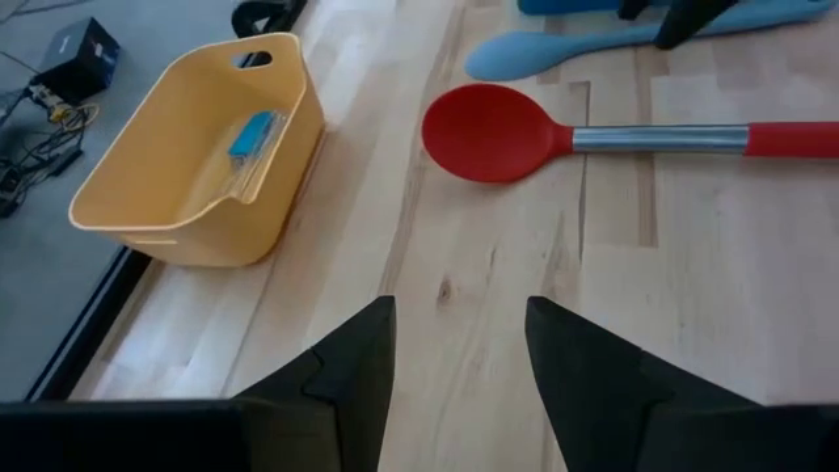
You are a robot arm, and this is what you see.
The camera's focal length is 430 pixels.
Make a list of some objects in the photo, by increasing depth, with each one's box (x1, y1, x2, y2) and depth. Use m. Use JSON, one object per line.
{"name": "red spoon", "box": [422, 84, 839, 182], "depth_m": 0.307}
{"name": "yellow plastic basket", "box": [69, 33, 324, 266], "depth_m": 0.371}
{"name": "blue spoon", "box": [465, 0, 838, 81], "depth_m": 0.374}
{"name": "blue plastic packet", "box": [228, 111, 274, 159], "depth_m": 0.420}
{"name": "black box", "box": [33, 17, 119, 105], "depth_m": 2.435}

